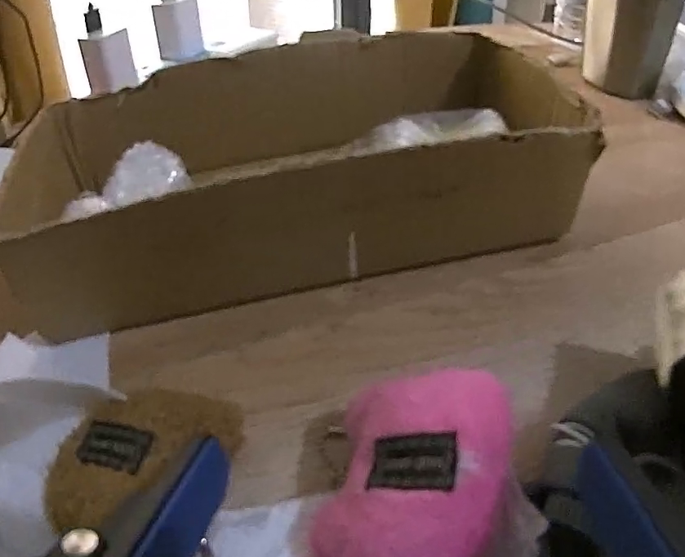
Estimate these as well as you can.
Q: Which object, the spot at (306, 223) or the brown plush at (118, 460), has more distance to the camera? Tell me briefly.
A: I think the spot at (306, 223).
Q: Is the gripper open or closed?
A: It's open.
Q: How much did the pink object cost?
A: Can't tell from the photo.
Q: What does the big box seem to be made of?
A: It seems to be made of cardboard.
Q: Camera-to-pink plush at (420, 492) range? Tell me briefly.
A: 11.0 cm.
